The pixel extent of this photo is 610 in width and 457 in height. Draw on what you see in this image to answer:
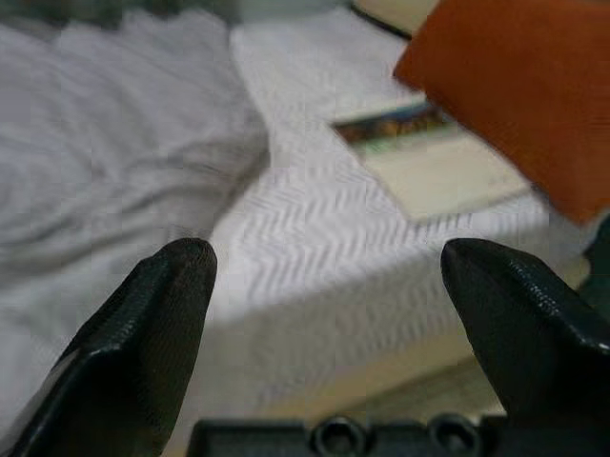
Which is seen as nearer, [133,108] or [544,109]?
[544,109]

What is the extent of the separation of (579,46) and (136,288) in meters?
0.622

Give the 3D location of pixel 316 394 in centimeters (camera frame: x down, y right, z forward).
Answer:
(24.6, 1.5, 55.3)

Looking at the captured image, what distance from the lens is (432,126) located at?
0.644 metres

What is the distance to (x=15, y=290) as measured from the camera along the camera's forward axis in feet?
1.035

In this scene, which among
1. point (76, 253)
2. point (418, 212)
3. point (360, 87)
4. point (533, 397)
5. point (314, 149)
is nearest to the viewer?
point (533, 397)

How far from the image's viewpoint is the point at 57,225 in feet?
1.161

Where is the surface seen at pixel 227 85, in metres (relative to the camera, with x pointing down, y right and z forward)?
(-0.258, -0.147, 0.716)

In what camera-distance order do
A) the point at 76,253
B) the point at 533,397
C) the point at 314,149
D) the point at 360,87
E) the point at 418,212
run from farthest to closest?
the point at 360,87 > the point at 314,149 > the point at 418,212 > the point at 76,253 > the point at 533,397

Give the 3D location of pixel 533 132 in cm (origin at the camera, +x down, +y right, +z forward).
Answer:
(-12.6, 31.2, 52.9)

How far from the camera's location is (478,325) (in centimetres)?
8.6

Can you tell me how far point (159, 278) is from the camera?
0.074m

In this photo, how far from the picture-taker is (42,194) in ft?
1.234

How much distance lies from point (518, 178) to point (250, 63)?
0.612m

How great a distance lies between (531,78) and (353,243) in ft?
1.148

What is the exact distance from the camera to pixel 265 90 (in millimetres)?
765

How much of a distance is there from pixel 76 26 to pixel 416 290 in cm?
99.4

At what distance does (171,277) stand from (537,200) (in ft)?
1.869

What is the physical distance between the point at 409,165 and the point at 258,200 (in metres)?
0.228

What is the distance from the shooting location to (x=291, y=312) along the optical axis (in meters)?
0.426

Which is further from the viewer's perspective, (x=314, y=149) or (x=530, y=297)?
(x=314, y=149)

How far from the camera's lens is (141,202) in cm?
38.1
